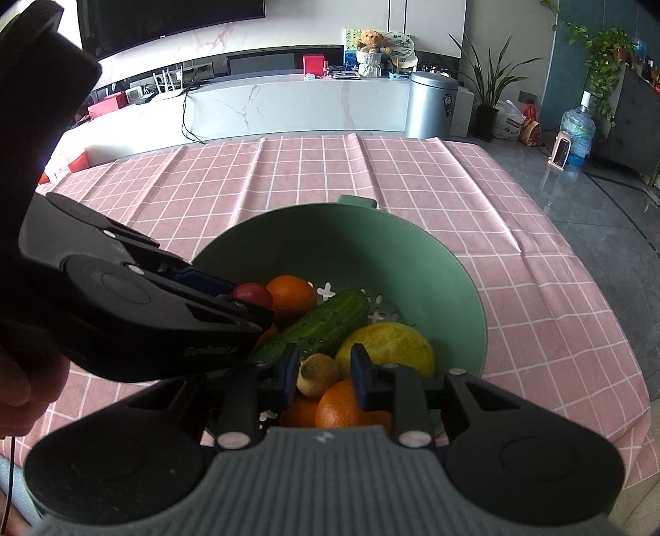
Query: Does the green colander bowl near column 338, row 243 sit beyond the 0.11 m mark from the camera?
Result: yes
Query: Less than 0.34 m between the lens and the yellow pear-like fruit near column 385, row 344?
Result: yes
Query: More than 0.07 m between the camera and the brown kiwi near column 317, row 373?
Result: yes
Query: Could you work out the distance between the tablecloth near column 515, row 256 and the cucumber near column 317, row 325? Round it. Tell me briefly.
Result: Close to 0.27 m.
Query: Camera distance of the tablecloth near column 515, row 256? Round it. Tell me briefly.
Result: Depth: 0.32 m.
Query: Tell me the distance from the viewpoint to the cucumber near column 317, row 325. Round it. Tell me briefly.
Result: Approximately 0.21 m.
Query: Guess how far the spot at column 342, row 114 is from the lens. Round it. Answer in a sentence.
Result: It's about 1.56 m away.
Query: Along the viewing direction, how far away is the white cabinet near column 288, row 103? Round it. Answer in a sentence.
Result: I'd say 1.50 m.
